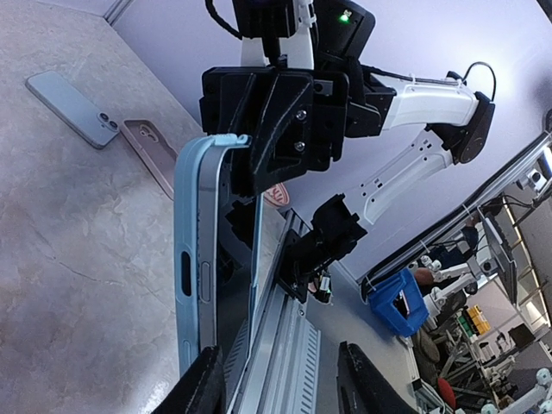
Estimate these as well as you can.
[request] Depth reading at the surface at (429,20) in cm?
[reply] 56.3 centimetres
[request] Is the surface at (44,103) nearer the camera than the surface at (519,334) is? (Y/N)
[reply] Y
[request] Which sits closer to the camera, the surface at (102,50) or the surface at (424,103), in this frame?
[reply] the surface at (424,103)
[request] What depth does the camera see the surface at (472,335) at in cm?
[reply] 306.7 centimetres
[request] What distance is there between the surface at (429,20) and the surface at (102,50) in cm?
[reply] 72.7 centimetres
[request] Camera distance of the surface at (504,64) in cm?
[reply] 55.8 centimetres
